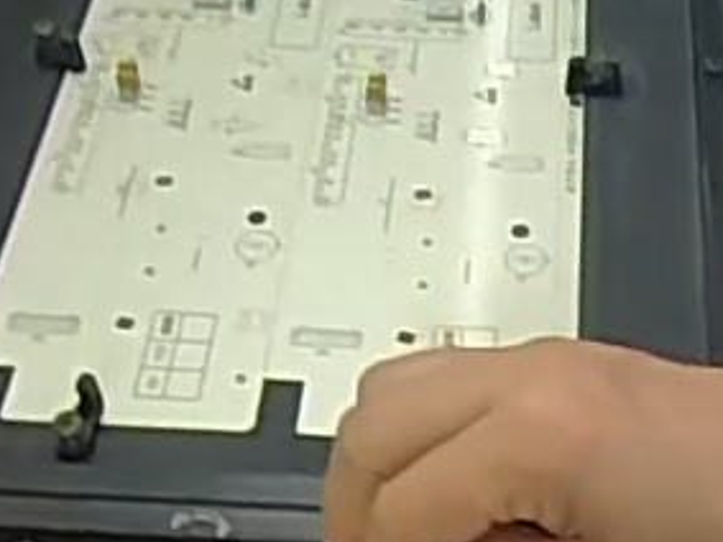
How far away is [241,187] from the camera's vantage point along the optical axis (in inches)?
19.00

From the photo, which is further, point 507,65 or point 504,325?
point 507,65

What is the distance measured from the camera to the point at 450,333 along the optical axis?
1.470 ft

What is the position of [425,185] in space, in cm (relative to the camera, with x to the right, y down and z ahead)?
(2.0, -2.7, 48.1)

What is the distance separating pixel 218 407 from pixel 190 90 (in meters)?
0.12

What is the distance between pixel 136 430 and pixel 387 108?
0.455ft

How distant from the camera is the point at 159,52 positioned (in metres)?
0.52

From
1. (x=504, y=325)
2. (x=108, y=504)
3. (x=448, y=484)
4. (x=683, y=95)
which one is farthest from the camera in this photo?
(x=683, y=95)

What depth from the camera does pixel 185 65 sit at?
0.51 m

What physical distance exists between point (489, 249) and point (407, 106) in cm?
6.4

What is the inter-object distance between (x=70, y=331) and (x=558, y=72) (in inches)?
7.02

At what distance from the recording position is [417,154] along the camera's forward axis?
0.49 m

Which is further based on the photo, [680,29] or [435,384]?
[680,29]

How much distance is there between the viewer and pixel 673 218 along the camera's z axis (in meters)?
0.47

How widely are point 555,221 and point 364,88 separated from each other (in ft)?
0.27

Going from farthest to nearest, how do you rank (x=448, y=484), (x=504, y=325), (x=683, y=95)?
(x=683, y=95)
(x=504, y=325)
(x=448, y=484)

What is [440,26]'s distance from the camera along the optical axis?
528 mm

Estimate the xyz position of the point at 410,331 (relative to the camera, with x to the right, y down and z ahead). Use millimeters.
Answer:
(14, 18, 450)

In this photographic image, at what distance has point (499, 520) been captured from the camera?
13.44 inches

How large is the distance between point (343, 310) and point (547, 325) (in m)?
0.06

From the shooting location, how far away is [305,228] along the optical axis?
47.2 cm

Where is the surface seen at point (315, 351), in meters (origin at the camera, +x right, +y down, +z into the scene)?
(-0.013, 0.023, 0.442)

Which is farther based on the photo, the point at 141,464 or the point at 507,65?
the point at 507,65
